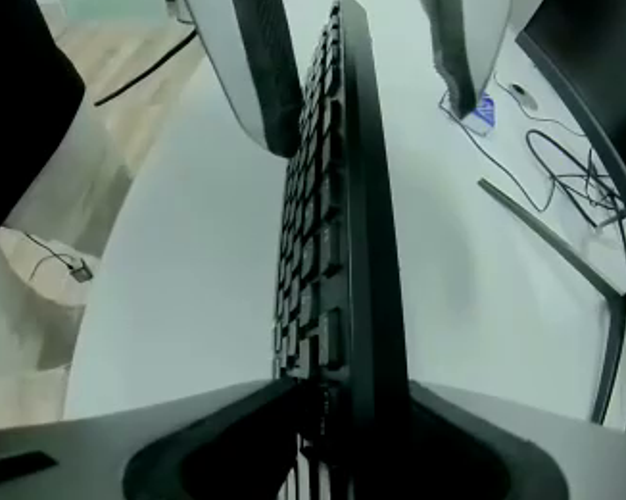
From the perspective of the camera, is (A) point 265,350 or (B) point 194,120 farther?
(B) point 194,120

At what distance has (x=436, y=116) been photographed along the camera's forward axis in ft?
1.004

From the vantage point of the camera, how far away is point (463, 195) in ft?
0.860

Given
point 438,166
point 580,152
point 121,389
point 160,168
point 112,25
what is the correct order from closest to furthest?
point 121,389
point 160,168
point 438,166
point 580,152
point 112,25

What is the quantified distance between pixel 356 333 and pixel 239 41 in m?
0.103

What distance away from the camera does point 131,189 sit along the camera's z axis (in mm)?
211

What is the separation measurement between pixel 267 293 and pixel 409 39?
445 mm

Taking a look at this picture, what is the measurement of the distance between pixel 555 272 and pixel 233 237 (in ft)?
1.032

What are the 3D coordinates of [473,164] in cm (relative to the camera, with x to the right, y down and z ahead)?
(17.7, -9.5, 28.3)

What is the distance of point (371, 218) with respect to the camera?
0.099 meters

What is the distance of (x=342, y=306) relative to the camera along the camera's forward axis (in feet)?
0.311

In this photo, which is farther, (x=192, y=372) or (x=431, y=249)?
(x=431, y=249)

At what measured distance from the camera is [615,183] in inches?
6.62

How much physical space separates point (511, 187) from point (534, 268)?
10.1 cm

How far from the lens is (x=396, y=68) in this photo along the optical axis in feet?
1.095

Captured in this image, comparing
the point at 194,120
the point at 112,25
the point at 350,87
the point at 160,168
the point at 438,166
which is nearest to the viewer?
the point at 350,87

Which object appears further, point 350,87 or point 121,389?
point 121,389

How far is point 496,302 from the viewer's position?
0.220 metres

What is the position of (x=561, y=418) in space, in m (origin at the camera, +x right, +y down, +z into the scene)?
(0.217, 0.156, 0.183)

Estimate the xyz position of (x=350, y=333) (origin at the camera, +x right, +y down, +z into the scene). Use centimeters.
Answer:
(1.1, 2.6, 8.8)

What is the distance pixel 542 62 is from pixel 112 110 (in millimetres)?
1865

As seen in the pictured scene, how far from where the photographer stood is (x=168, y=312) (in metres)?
0.183

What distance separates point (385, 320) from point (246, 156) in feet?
0.644
